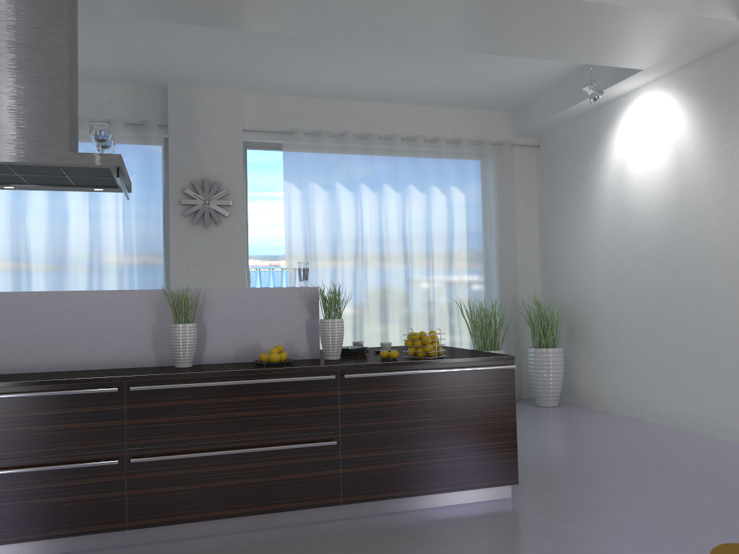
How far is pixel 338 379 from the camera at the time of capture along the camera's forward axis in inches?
139

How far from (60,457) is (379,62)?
4.51 metres

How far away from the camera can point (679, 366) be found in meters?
5.71

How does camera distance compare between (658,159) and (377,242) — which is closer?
(658,159)

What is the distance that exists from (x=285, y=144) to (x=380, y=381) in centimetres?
409

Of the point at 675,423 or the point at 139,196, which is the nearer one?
the point at 675,423

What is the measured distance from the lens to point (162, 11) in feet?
14.2

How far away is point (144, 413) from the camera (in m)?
3.22

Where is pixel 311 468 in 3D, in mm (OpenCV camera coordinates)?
(-313, 1033, 3452)

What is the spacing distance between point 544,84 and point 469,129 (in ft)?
3.60

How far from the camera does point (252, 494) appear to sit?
336 cm

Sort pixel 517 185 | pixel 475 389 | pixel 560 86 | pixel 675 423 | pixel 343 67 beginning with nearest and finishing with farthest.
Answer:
pixel 475 389
pixel 675 423
pixel 343 67
pixel 560 86
pixel 517 185

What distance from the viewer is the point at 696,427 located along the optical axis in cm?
552

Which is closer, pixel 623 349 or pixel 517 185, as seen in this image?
pixel 623 349

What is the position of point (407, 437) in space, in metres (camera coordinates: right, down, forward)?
(0.21, 0.91, 3.62)

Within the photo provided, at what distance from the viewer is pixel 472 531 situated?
3.30 metres

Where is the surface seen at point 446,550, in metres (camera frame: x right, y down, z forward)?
(0.37, 1.31, 3.06)

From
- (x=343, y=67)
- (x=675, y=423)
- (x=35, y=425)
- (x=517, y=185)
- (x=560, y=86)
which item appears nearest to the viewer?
(x=35, y=425)

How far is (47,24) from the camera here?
12.1ft

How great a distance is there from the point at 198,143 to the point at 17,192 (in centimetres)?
178

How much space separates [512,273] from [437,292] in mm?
976

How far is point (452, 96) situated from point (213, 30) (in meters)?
2.91

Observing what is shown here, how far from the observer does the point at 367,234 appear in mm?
7203
